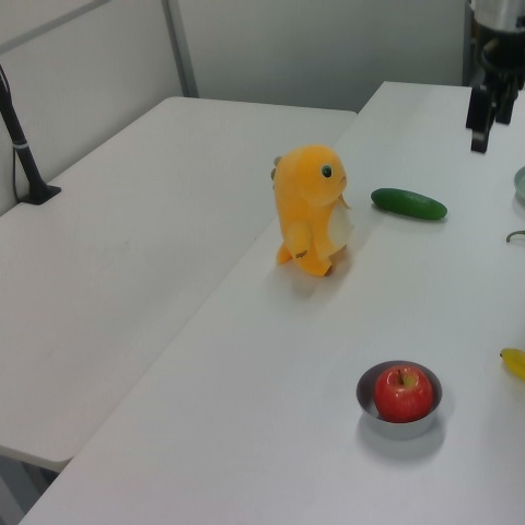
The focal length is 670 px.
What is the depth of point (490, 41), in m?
0.835
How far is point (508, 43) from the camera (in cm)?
82.6
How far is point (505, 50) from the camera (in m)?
0.833
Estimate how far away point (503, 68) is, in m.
0.848
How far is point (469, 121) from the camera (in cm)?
87.4
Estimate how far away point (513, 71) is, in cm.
85.1
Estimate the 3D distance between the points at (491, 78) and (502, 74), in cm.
1.5
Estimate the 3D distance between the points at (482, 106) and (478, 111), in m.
0.009
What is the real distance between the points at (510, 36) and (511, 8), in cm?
4.6
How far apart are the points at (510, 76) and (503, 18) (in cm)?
10.7
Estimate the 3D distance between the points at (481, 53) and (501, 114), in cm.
14.2
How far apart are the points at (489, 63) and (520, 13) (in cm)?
7.5
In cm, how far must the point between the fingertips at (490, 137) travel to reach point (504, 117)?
4.5
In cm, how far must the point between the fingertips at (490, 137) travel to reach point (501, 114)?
4.6
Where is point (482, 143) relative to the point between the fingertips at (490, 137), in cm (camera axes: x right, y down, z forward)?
-2.1, 1.8, -4.9
